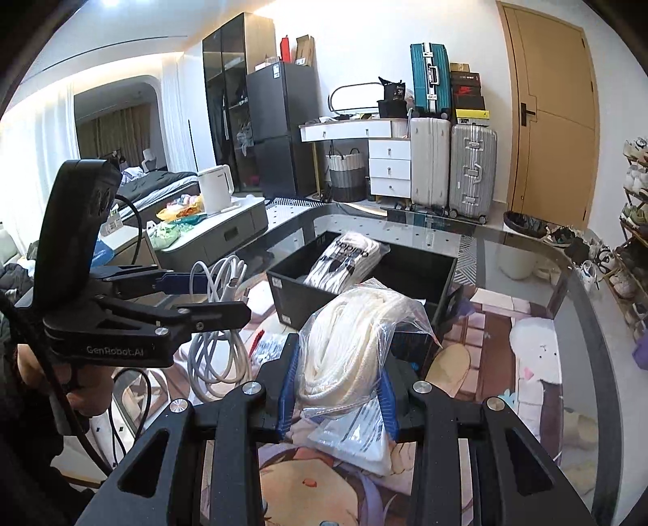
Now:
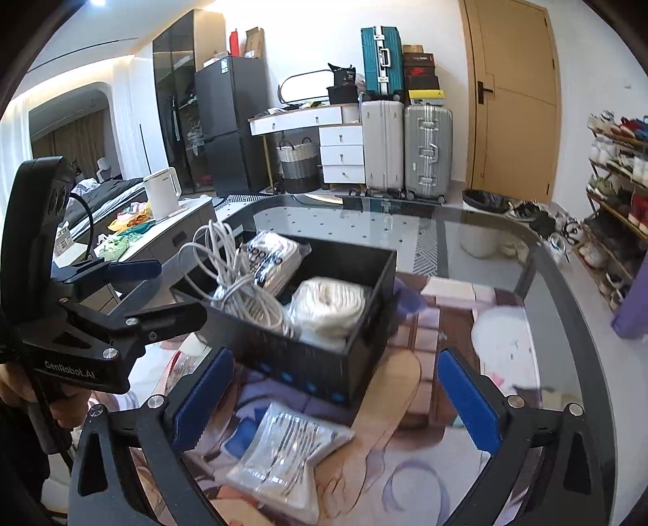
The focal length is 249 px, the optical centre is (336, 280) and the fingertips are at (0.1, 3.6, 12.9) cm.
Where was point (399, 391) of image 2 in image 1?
[454, 373]
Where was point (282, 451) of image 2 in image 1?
[360, 415]
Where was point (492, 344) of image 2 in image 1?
[525, 345]
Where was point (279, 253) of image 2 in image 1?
[364, 249]
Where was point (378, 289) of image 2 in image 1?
[446, 289]
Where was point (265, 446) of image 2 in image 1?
[344, 413]
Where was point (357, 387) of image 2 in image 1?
[426, 364]
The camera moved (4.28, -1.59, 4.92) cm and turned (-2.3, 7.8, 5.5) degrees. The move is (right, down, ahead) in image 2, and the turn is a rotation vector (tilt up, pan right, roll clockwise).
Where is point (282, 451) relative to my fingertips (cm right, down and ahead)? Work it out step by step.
In image 1: (360, 415)
Lens distortion: too large to triangulate
Depth by eye ≈ 14.0 cm
Right of the camera ≈ -3.7 cm
Down from the camera ≈ 11.8 cm
From the fingertips = (right, down, depth) − fingertips = (-3.7, 11.8, 14.0) − (0.1, 3.6, 12.9) = (-3.8, 8.2, 1.1) cm
Between the fingers? no
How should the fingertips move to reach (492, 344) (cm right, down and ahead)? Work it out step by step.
In image 1: (525, 345)
Lens distortion: too large to triangulate
Depth by eye ≈ 20.6 cm
Right of the camera ≈ 15.5 cm
Down from the camera ≈ 6.4 cm
From the fingertips = (right, down, depth) − fingertips = (15.5, 6.4, 20.6) − (0.1, 3.6, 12.9) = (15.4, 2.8, 7.7) cm
Between the fingers? no
